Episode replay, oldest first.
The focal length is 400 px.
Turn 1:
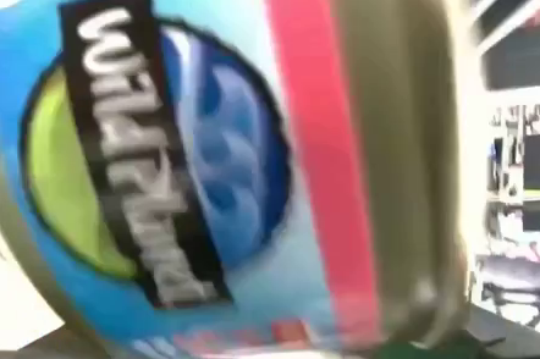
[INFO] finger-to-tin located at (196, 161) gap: 2.4 inches.
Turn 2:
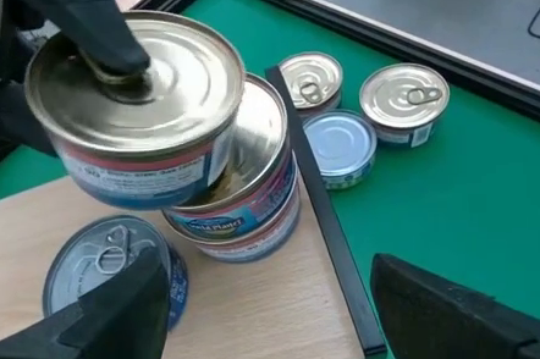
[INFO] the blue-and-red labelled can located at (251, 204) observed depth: 7.5 inches.
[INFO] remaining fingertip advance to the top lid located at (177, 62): 3.0 inches.
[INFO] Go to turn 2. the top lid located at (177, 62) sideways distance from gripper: Left 1.3 inches.
